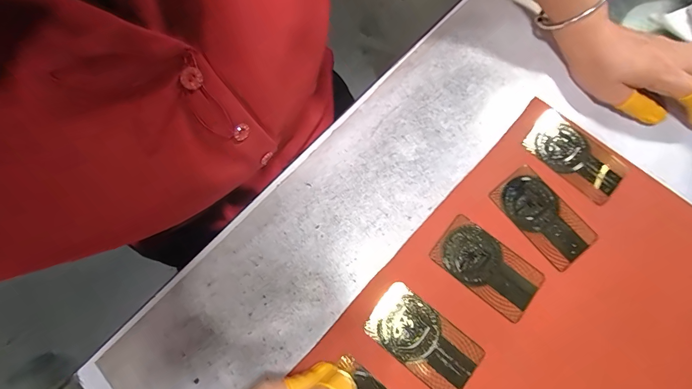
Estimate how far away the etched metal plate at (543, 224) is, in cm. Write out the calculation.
Edge pixels: (506, 178), (580, 255)
True span: about 9.3 cm
Span in pixels = sqrt((580 - 506)^2 + (255 - 178)^2) = 107 px
Focal length: about 340 px
Distance from the camera = focal length * true span / span in pixels = 340 * 9.3 / 107 = 29.6 cm
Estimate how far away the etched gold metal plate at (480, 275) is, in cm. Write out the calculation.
Edge pixels: (443, 234), (531, 301)
True span: about 9.2 cm
Span in pixels = sqrt((531 - 443)^2 + (301 - 234)^2) = 111 px
Distance from the camera = focal length * true span / span in pixels = 340 * 9.2 / 111 = 28.2 cm
